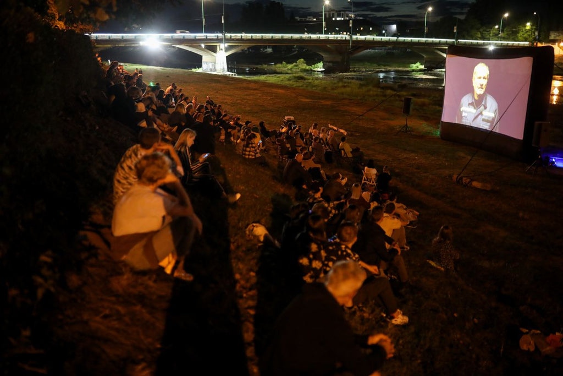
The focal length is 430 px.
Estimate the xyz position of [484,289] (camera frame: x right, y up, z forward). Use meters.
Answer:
(3.02, -1.50, 6.46)

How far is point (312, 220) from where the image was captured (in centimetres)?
473

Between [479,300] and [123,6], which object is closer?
[479,300]

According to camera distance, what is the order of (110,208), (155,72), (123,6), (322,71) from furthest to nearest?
(322,71)
(155,72)
(123,6)
(110,208)

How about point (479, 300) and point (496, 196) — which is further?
point (496, 196)

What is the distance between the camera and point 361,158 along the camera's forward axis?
13.7 meters

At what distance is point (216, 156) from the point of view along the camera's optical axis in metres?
10.4

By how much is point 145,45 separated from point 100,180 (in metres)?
60.8

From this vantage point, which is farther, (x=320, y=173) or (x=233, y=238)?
(x=320, y=173)

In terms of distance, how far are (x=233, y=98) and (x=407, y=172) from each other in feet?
52.9

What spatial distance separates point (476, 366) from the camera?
477cm

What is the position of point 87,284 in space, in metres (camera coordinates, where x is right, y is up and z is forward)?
(-1.73, -0.86, 3.87)

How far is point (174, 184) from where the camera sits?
4.19m

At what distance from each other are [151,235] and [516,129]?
46.3 ft

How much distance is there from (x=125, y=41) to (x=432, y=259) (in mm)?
57227

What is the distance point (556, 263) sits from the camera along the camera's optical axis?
7.61 m

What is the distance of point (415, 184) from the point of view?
1218 cm

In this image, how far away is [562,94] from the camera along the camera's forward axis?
4078cm

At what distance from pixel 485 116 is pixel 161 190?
15.2 metres

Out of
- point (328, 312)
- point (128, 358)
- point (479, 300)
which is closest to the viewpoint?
point (328, 312)

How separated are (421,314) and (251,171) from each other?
18.3 ft

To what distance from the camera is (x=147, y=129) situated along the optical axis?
4699 millimetres

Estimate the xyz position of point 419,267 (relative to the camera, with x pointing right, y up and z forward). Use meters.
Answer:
(2.16, -1.24, 6.82)
